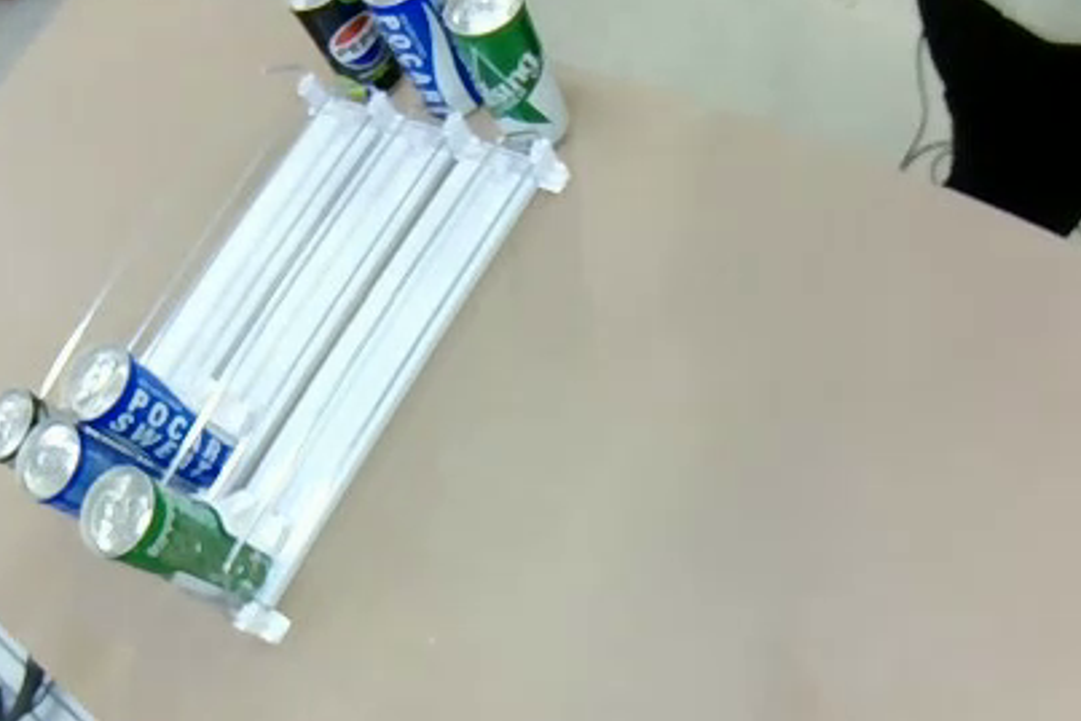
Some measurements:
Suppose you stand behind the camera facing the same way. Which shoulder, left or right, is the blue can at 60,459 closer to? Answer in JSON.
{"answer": "left"}
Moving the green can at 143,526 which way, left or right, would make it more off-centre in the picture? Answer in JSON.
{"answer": "left"}
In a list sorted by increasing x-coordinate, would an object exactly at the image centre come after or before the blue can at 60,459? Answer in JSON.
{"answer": "after"}
